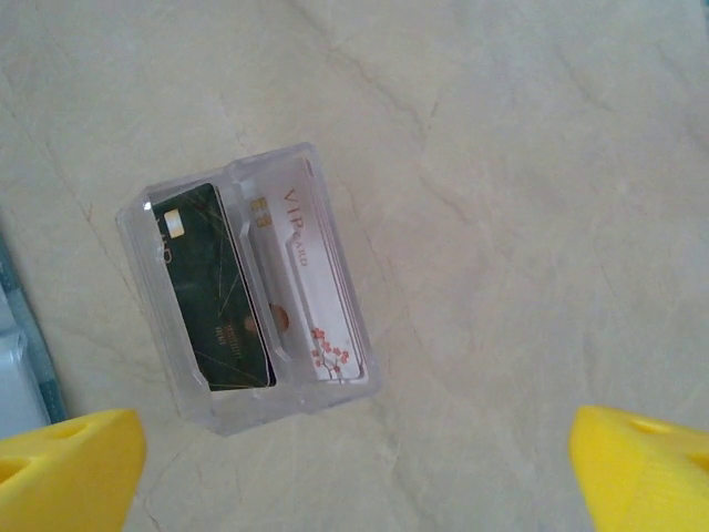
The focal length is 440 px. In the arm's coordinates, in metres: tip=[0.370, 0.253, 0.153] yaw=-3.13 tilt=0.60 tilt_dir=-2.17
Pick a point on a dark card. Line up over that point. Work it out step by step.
Dark card: at (216, 288)
Where the gripper would land: (272, 359)
Error right in the image ≈ -0.022 m
Error up in the image ≈ 0.029 m
Image right, in the arm's axes = (cos(yaw), sin(yaw)) = (cos(-3.13), sin(-3.13)) = (-1.000, -0.012)
Image up, in the arm's axes = (-sin(yaw), cos(yaw)) = (0.012, -1.000)
Move = error right × image right + error up × image up = -0.022 × (-1.000, -0.012) + 0.029 × (0.012, -1.000) = (0.022, -0.029) m
New position = tip + move = (0.370, 0.253) + (0.022, -0.029) = (0.392, 0.224) m
Distance to move = √(0.022² + (-0.029)²) = 0.036 m
Lined up to begin with (within 0.02 m)? 0.036 ≥ 0.02, so no
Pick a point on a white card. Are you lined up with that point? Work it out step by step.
White card: at (316, 283)
Where the gripper would land: (272, 359)
Error right in the image ≈ 0.015 m
Error up in the image ≈ 0.031 m
Image right, in the arm's axes = (cos(yaw), sin(yaw)) = (cos(-3.13), sin(-3.13)) = (-1.000, -0.012)
Image up, in the arm's axes = (-sin(yaw), cos(yaw)) = (0.012, -1.000)
Move = error right × image right + error up × image up = 0.015 × (-1.000, -0.012) + 0.031 × (0.012, -1.000) = (-0.015, -0.031) m
New position = tip + move = (0.370, 0.253) + (-0.015, -0.031) = (0.355, 0.222) m
Distance to move = √((-0.015)² + (-0.031)²) = 0.034 m
Lined up (within 0.02 m)? 0.034 ≥ 0.02, so no
